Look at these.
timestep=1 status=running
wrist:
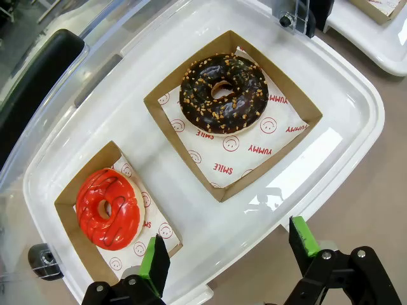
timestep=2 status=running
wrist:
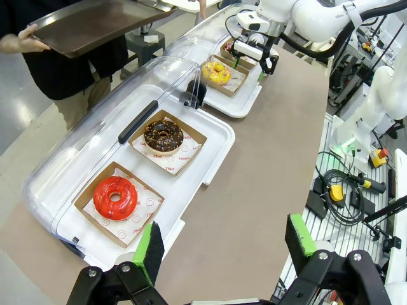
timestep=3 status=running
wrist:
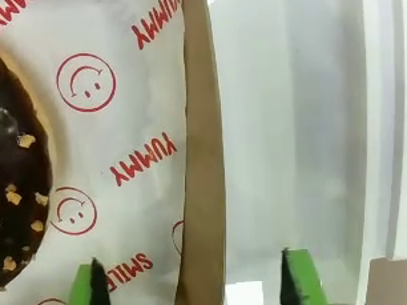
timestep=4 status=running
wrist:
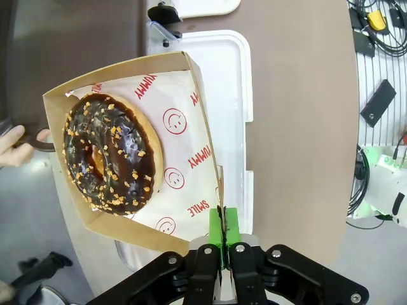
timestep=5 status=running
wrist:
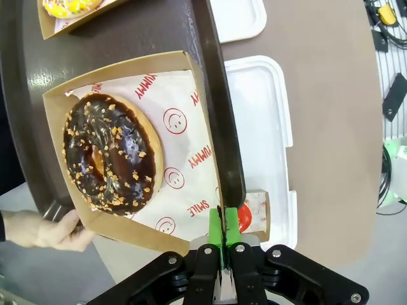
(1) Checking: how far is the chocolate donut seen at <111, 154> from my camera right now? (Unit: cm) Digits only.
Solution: 14.1
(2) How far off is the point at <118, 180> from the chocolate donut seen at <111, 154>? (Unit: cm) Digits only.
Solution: 1.8
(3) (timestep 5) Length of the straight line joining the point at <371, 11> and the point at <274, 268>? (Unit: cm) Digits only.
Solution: 72.3
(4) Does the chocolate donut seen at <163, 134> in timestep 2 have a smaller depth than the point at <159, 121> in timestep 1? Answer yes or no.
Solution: no
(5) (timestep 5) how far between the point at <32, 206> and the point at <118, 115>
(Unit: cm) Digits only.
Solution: 227.1
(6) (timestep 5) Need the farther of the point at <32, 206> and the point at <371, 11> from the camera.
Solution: point at <32, 206>
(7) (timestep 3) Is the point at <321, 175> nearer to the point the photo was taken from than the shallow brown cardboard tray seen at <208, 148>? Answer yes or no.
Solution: no
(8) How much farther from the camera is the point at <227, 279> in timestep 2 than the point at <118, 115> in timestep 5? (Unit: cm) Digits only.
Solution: 29.0
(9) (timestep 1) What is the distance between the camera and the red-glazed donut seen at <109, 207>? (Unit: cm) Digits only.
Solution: 24.7
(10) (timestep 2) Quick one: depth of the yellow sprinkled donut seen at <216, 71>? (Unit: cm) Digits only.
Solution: 69.7
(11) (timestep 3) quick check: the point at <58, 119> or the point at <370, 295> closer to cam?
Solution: point at <58, 119>
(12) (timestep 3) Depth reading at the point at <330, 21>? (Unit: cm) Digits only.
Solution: 12.9
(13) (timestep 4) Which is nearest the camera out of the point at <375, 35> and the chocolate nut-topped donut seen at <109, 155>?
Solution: chocolate nut-topped donut seen at <109, 155>
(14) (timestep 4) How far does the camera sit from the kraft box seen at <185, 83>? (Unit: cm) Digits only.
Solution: 15.4
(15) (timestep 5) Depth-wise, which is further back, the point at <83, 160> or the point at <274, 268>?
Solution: point at <83, 160>
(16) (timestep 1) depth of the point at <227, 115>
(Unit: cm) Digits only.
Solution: 21.5
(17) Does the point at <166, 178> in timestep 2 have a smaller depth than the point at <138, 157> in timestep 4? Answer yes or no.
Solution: no
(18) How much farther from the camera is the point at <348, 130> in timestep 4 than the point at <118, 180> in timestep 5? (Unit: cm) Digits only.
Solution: 28.8
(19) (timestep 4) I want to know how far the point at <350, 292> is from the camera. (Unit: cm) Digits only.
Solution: 6.4
